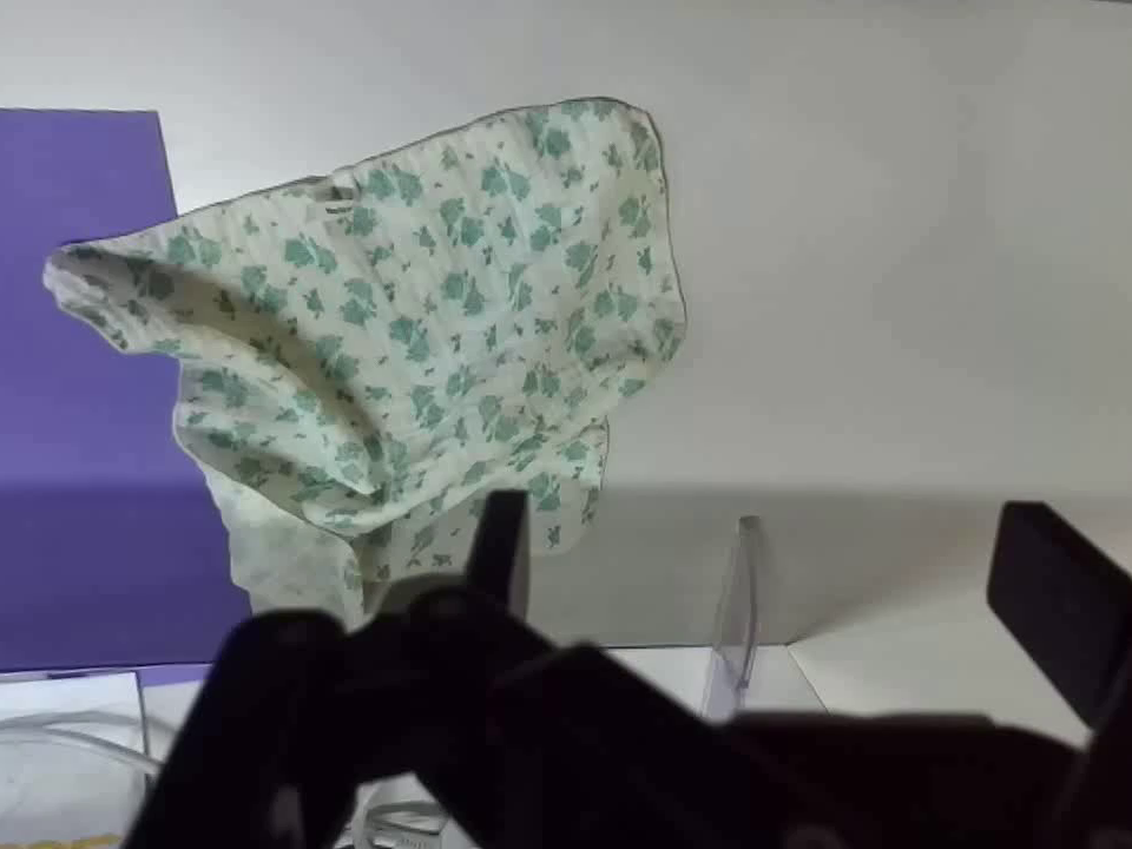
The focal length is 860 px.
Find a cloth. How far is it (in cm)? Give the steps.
Location: (459, 284)
Edge pixels: (179, 444), (682, 289)
Size in the image = √((682 - 179)² + (444 - 289)²) = 526 px
True size ≈ 27.8 cm
Depth = focal length · true size / size in the image = 860 · 27.8 / 526 = 45.5 cm
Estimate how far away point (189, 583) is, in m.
0.499
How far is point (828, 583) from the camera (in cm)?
59.7
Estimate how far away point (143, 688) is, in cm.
52.1
